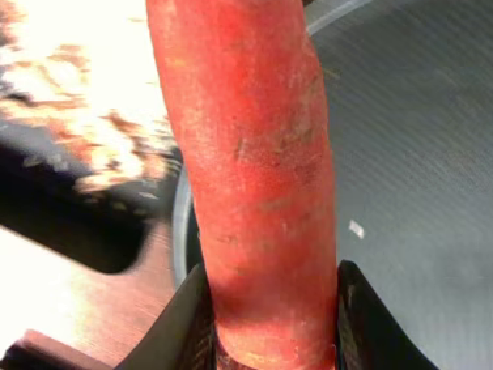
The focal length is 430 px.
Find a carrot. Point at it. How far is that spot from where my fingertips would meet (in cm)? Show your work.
Where the fingertips would meet: at (276, 286), depth ≈ 9.5 cm
Carrot: at (241, 135), depth ≈ 7.0 cm
Ahead = object depth − fingertip depth = 7.0 − 9.5 = -2.5 cm
Right of the fingertips ≈ -0.6 cm
Down from the fingertips ≈ -3.4 cm
Straight-line distance = √(ahead² + right² + down²) = √((-2.5)² + (-0.6)² + (-3.4)²) = 4.3 cm
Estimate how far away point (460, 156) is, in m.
0.236
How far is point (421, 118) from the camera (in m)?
0.233
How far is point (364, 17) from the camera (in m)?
0.220
